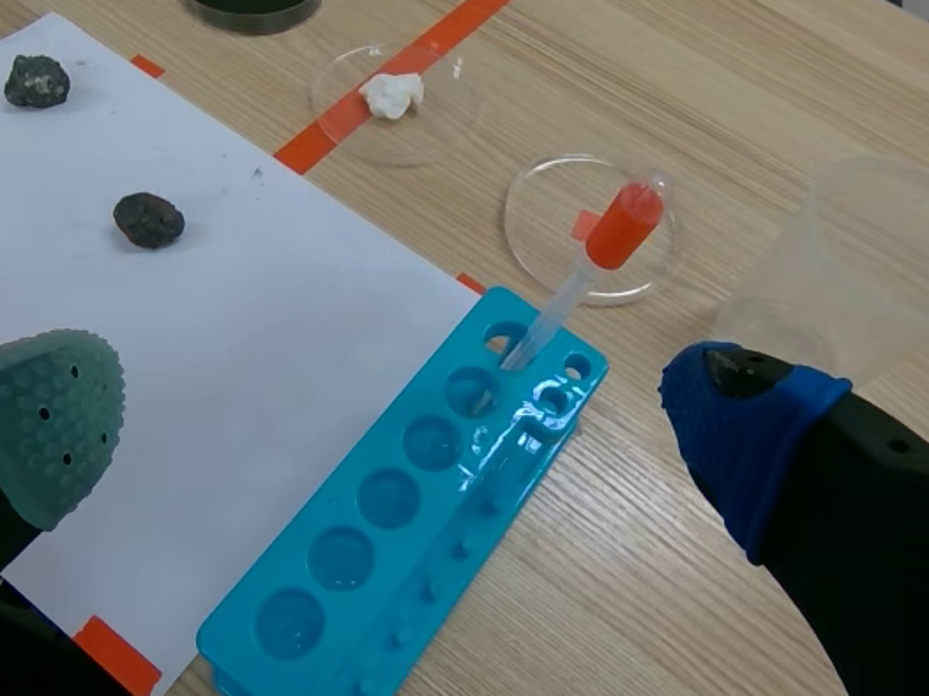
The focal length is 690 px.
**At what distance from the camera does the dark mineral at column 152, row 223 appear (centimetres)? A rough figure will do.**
30 cm or so.

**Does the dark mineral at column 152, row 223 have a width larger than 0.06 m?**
no

